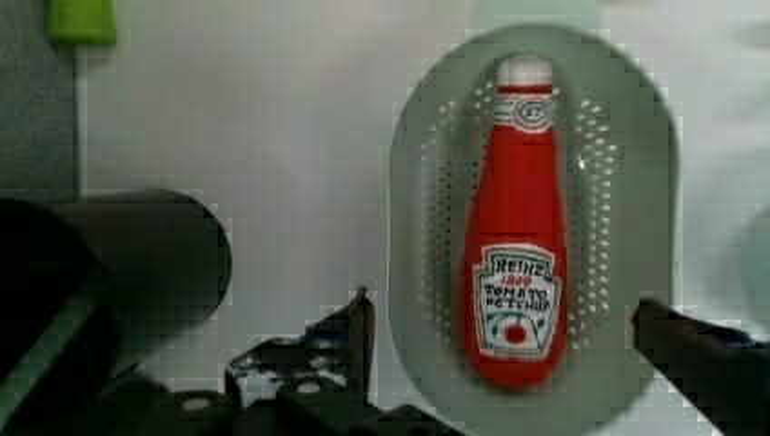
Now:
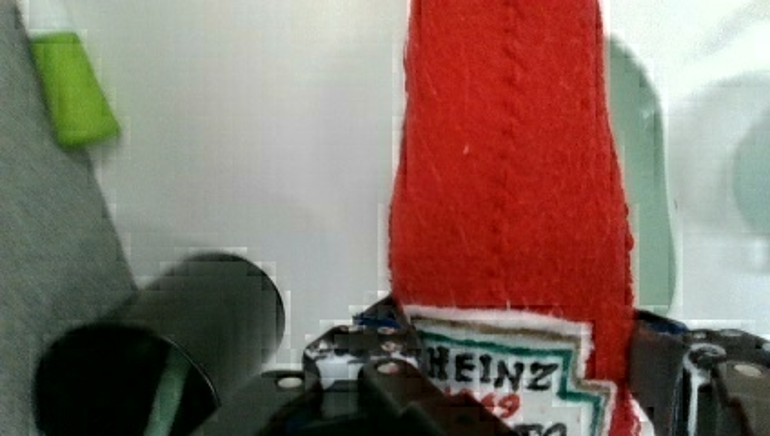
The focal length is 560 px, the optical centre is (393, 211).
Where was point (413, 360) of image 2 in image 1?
on the gripper
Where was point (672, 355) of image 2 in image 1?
on the gripper
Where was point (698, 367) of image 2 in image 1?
on the gripper
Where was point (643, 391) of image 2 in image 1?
on the gripper
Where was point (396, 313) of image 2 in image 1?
on the gripper
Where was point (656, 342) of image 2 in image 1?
on the gripper
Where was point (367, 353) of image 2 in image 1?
on the gripper
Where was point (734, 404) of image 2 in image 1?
on the gripper
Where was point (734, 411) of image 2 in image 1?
on the gripper
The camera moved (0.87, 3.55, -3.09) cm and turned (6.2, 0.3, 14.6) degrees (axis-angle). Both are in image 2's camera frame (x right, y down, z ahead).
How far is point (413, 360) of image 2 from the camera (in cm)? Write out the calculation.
Match in image 1: it moves with the camera, so can't triangulate
Depth ≈ 11.5 cm
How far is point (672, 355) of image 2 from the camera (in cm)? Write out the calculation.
Match in image 1: it moves with the camera, so can't triangulate
Depth ≈ 12.5 cm
